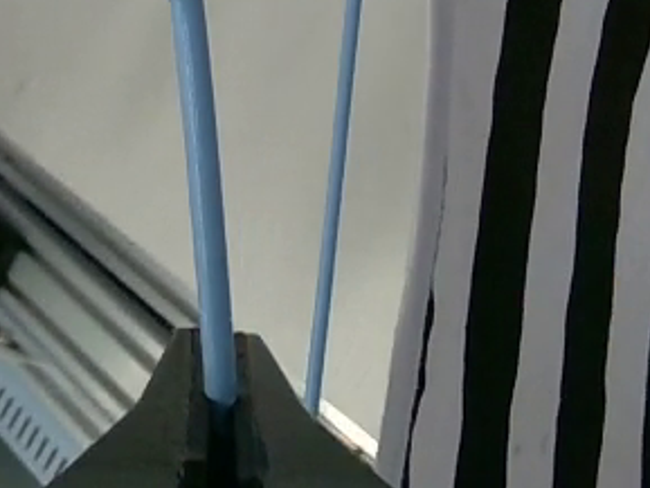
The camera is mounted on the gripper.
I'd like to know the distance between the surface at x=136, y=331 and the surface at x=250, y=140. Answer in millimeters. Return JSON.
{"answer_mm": 141}
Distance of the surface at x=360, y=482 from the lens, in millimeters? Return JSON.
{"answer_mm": 84}
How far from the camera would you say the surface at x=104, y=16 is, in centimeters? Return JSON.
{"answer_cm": 60.3}
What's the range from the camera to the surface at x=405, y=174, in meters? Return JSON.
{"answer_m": 0.481}
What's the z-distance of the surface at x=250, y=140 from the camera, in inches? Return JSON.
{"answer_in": 20.9}
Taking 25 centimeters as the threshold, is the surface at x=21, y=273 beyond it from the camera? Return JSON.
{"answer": true}
